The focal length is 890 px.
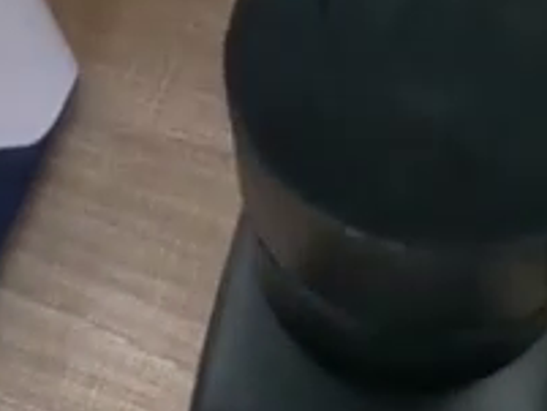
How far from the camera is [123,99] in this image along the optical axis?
0.22 metres

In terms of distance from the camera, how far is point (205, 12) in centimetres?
22.8

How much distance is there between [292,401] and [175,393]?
0.11m

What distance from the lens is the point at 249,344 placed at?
8.7 centimetres

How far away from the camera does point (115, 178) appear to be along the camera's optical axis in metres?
0.21

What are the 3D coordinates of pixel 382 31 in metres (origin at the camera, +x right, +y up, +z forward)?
(0.008, 0.013, 0.067)

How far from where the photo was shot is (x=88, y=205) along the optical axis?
0.678ft

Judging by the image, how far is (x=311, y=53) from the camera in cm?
6.7

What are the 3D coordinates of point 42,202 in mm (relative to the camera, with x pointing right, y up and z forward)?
(-55, 1, 208)

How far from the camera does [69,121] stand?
0.22 m

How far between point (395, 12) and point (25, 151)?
0.14 metres

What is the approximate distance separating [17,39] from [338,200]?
0.14 meters

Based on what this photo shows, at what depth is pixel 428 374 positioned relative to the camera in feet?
0.26

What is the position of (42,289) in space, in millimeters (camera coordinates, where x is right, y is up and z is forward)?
(-53, -19, 198)

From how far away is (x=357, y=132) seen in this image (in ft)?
0.21
